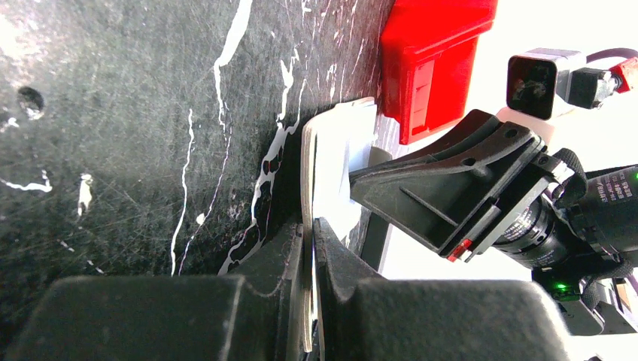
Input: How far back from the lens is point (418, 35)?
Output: About 250 mm.
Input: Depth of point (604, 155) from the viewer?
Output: About 677 mm.
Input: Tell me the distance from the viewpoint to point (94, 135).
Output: I'd estimate 60 mm.
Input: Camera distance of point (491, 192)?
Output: It's 213 mm away.
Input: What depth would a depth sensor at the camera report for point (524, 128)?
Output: About 206 mm from the camera.
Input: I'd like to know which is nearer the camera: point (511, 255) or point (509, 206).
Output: Point (509, 206) is the nearer one.
